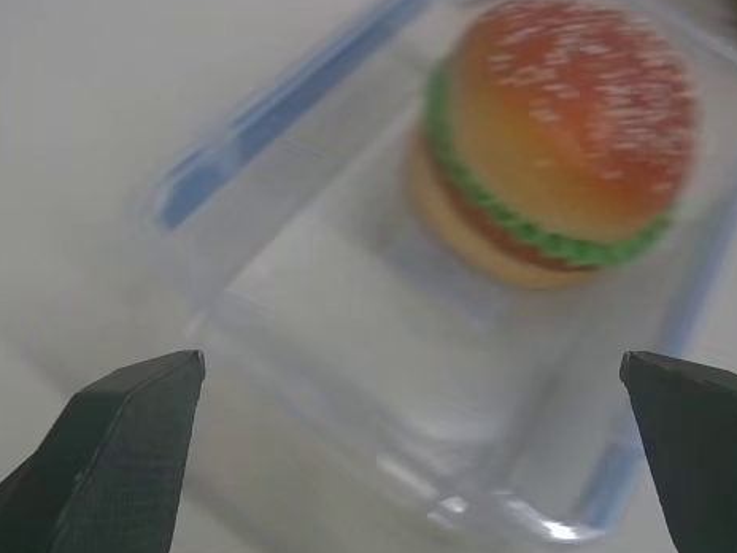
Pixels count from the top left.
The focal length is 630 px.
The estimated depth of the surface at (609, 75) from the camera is 187mm.
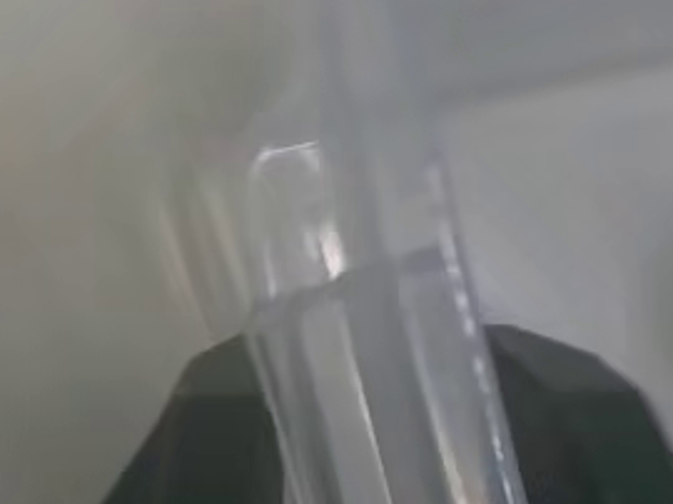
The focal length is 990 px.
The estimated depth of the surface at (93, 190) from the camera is 120mm.
